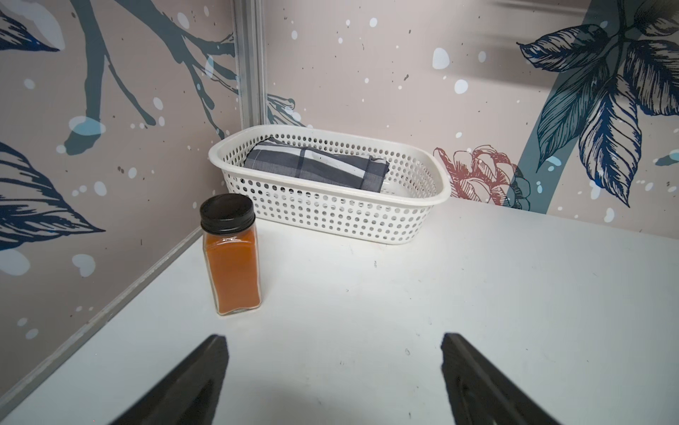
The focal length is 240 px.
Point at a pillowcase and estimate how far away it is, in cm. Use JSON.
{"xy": [315, 167], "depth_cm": 41.0}
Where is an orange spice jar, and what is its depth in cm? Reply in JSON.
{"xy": [232, 257], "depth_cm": 20.3}
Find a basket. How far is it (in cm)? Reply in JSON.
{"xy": [331, 216], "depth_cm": 33.2}
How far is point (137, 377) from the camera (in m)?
0.184
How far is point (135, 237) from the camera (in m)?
0.301
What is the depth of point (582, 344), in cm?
24.8
